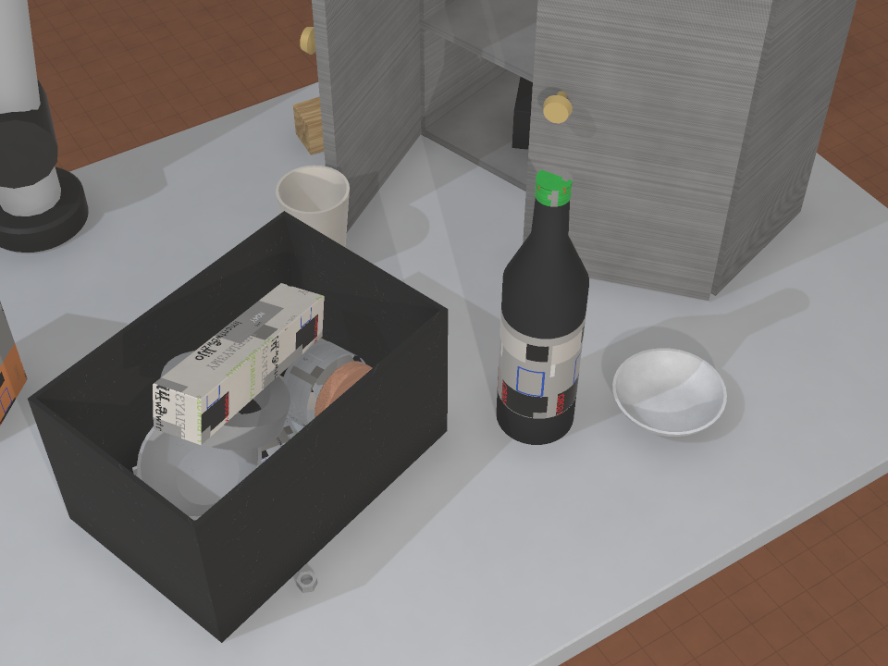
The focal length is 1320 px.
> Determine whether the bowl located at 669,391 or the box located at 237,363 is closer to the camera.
box
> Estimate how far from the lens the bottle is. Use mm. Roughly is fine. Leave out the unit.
1144
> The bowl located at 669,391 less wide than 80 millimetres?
nope
